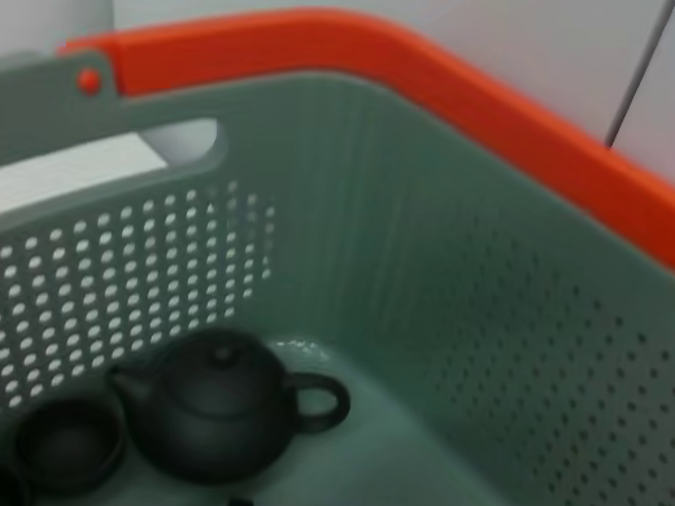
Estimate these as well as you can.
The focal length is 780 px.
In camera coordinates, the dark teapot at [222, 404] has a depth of 12.9 in.
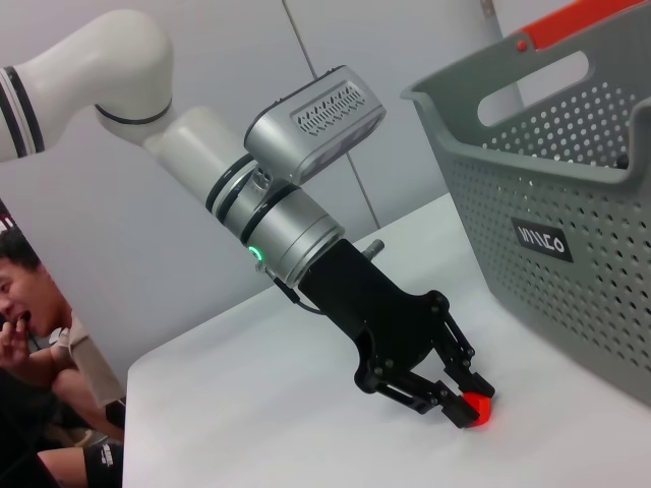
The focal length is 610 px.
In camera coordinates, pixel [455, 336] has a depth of 16.9 in.
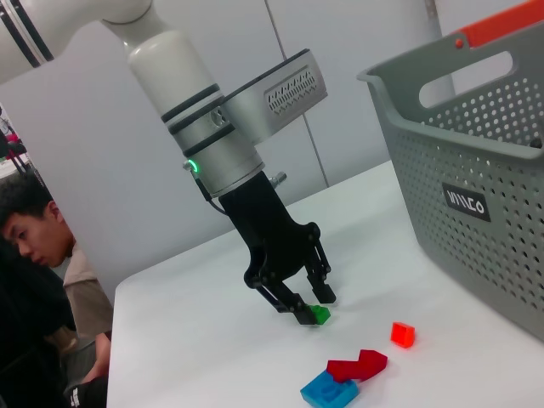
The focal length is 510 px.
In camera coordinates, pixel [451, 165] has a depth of 15.0 in.
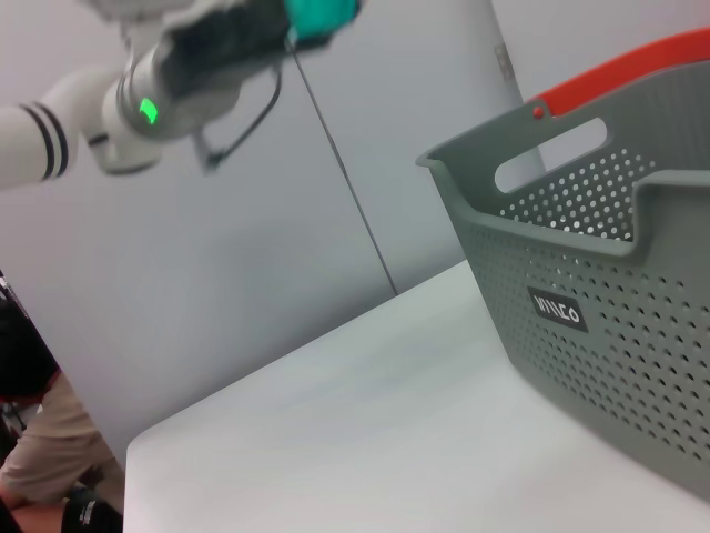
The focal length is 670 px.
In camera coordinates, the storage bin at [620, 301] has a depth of 13.5 in.
